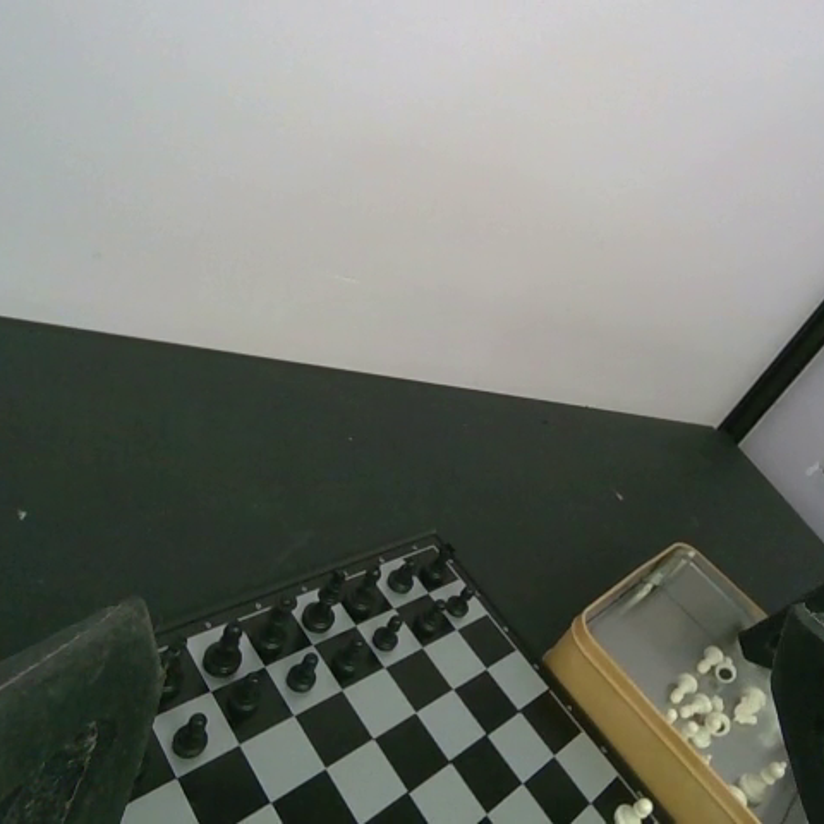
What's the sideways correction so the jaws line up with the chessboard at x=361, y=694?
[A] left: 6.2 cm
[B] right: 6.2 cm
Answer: [A] left: 6.2 cm
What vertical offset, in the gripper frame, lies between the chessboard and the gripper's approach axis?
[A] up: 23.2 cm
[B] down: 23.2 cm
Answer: [B] down: 23.2 cm
